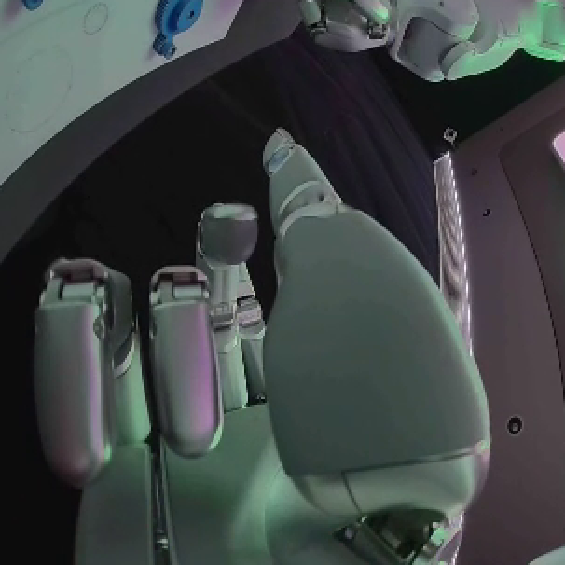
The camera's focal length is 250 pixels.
is pixel column 370, row 142 nearer to camera compared to pixel column 442, row 265
yes

Give me the range from the camera to pixel column 372, row 146. Roughly is fine.
1.4 meters

Let me know the depth of pixel column 368, row 140. Roughly is fine.
1.4 meters

Pixel column 373, row 181: more than 2 meters from the lens or not?
no

does pixel column 372, row 159 exceed 0.85 meters in distance from the camera
yes

How far does the camera sit from pixel column 368, row 127? Roughly is fine.
1.4 meters

